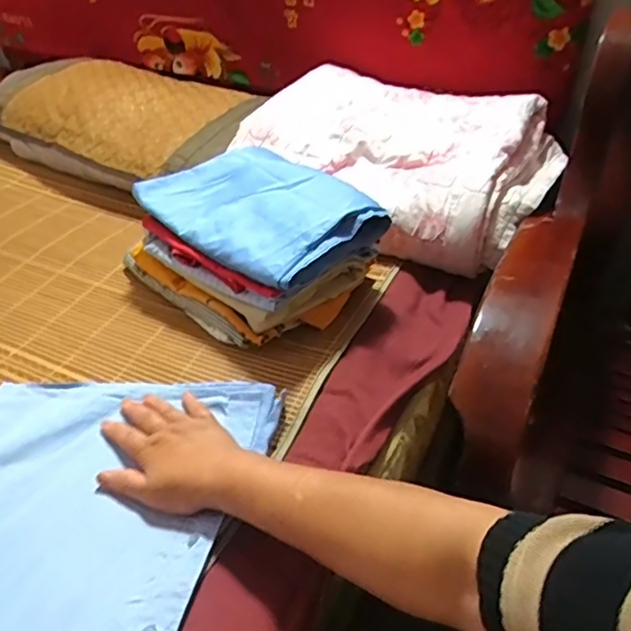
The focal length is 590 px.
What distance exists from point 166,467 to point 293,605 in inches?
7.34

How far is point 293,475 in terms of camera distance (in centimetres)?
47.3

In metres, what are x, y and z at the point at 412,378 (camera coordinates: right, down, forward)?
(0.105, 0.068, 0.639)

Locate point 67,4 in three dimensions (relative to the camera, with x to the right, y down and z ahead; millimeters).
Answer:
(-501, -627, 1197)

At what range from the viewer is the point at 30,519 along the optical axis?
1.716 feet

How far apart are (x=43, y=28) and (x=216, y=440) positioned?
115.7 centimetres

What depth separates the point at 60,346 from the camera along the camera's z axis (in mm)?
713

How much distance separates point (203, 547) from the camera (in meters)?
0.488

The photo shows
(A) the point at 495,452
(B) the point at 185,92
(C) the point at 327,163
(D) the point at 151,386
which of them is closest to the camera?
(A) the point at 495,452

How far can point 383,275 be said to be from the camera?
0.777m

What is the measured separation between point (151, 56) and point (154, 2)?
0.341 feet

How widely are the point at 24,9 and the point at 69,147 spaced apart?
1.754 feet

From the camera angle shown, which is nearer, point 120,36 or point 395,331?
point 395,331

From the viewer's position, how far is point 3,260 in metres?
0.851

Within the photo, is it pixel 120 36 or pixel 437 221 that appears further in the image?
pixel 120 36

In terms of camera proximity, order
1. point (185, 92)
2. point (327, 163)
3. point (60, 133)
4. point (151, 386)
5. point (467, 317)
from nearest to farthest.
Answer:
point (151, 386)
point (467, 317)
point (327, 163)
point (60, 133)
point (185, 92)

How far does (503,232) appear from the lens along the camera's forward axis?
2.464ft

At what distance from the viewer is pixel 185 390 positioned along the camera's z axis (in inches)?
25.27

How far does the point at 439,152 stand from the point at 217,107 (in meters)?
0.430

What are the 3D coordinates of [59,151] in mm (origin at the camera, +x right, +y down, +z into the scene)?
(-425, -273, 986)

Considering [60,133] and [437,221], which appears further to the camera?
[60,133]

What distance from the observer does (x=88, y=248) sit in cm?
87.4

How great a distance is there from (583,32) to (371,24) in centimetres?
33.9
